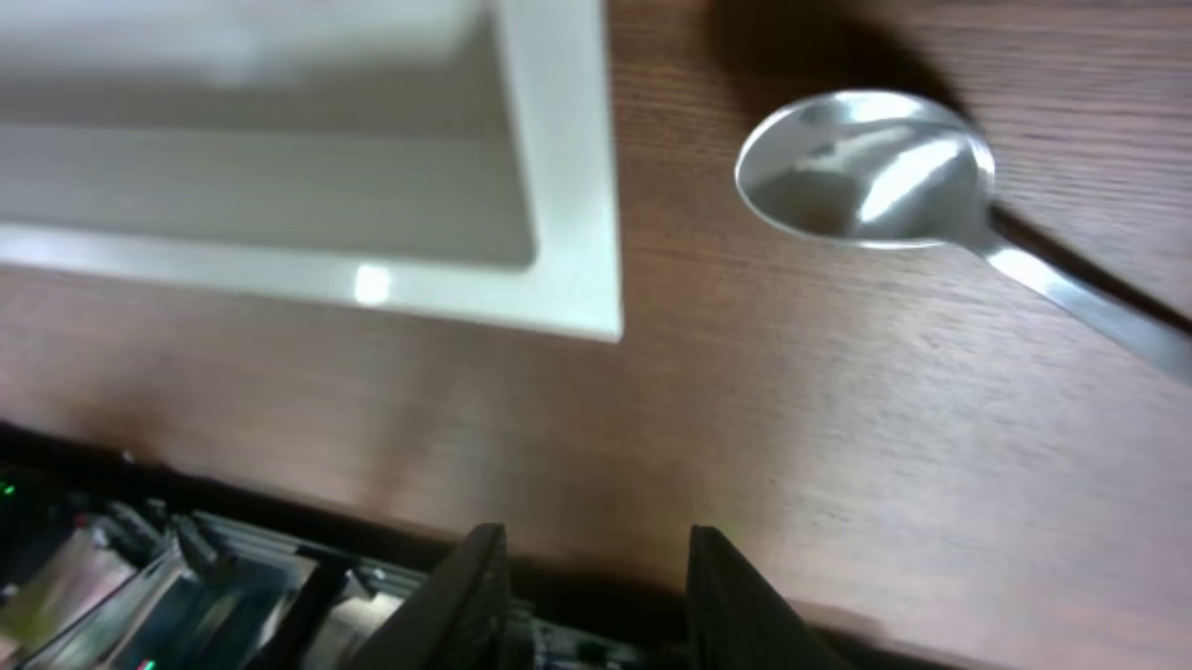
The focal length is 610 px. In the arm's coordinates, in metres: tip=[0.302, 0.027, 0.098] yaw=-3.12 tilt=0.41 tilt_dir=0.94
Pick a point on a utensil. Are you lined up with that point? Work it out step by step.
Utensil: at (863, 164)
Where the gripper would land: (689, 205)
Gap right in the picture: about 0.040 m
Gap up in the picture: about 0.023 m
Picture right, in the arm's axes = (cos(yaw), sin(yaw)) = (cos(-3.12), sin(-3.12)) = (-1.000, -0.022)
Picture up, in the arm's axes = (-sin(yaw), cos(yaw)) = (0.022, -1.000)
Move = gap right * picture right + gap up * picture up = 0.040 * (-1.000, -0.022) + 0.023 * (0.022, -1.000) = (-0.039, -0.024) m
Goal = tip + move = (0.302, 0.027) + (-0.039, -0.024) = (0.263, 0.003) m
Distance to move = sqrt((-0.039)^2 + (-0.024)^2) = 0.046 m
Lined up (within 0.02 m)? 0.046 >= 0.02, so no
